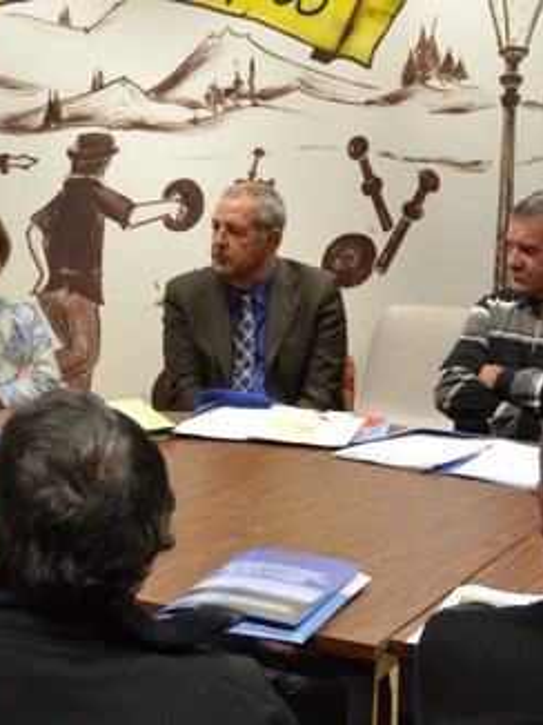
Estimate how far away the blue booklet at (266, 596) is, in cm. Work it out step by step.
Edge pixels: (161, 613), (369, 578)
Actual size ≈ 31.9 cm
Apparent size = √((369 - 161)² + (613 - 578)²) = 211 px
Focal length ≈ 1260 px
Depth = focal length · actual size / apparent size = 1260 · 31.9 / 211 = 190.5 cm
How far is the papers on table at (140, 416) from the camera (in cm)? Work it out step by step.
Edge pixels: (117, 398), (168, 434)
Actual size ≈ 15.8 cm
Apparent size = √((168 - 117)² + (434 - 398)²) = 62 px
Depth = focal length · actual size / apparent size = 1260 · 15.8 / 62 = 321.1 cm
